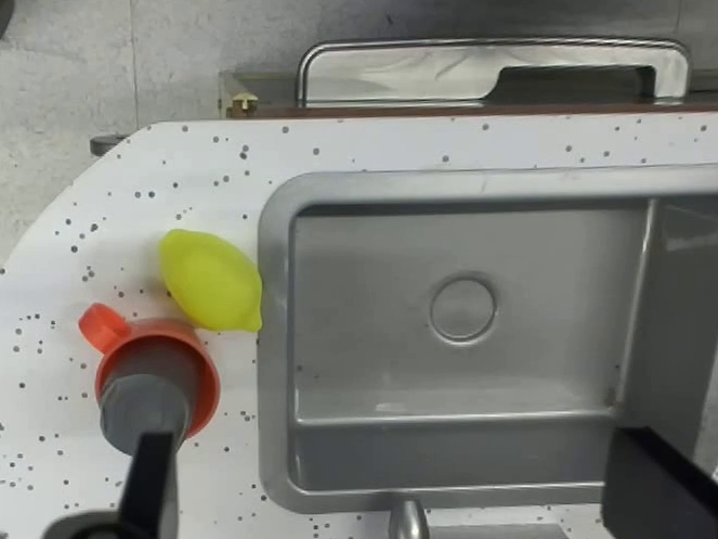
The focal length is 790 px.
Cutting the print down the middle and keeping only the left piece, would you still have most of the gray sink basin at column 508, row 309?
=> no
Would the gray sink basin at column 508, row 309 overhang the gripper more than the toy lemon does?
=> yes
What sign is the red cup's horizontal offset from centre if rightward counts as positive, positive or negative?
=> negative
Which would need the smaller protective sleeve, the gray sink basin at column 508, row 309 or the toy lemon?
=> the toy lemon
